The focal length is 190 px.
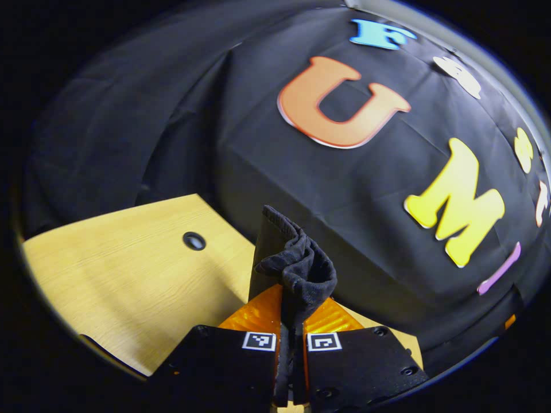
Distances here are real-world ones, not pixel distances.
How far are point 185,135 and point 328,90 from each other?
0.448 m

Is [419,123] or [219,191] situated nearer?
[419,123]

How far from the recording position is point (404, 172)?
0.352 m

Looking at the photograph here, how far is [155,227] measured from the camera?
32.6cm

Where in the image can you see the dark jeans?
(297,267)

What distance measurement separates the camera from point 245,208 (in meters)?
0.491

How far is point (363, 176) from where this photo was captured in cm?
38.4

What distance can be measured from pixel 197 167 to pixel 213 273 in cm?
36.4

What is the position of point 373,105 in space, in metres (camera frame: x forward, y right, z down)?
(0.340, 0.231, -0.289)

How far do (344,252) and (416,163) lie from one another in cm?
31.9

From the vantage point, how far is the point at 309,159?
40.9 centimetres

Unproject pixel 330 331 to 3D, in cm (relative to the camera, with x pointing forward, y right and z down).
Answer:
(6.5, 2.4, 6.7)

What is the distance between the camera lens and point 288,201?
446 millimetres

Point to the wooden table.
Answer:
(119, 287)

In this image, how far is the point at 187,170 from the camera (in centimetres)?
54.0

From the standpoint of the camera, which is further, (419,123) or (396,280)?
(396,280)

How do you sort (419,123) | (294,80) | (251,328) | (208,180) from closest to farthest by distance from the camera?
(251,328), (419,123), (294,80), (208,180)

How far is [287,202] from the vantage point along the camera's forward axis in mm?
448

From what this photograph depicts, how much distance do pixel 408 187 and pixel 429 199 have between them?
0.071m
